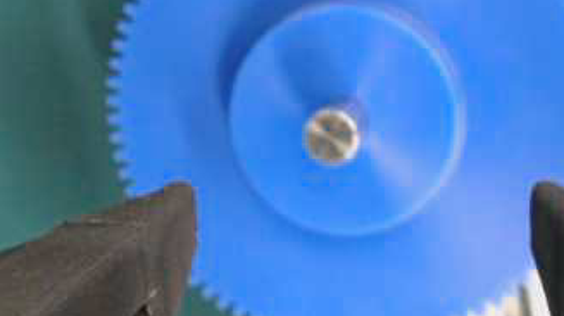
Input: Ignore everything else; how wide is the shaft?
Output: 12 mm
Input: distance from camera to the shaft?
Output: 247 mm
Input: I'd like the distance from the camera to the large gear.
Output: 259 mm
